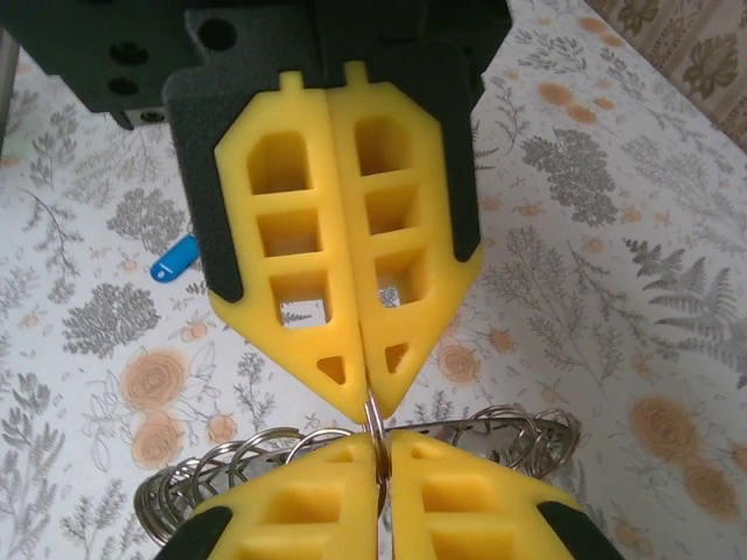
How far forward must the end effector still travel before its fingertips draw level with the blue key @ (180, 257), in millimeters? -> approximately 249 millimeters
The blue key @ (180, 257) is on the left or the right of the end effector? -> left
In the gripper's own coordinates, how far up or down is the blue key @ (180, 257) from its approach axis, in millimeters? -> down: 58 millimeters
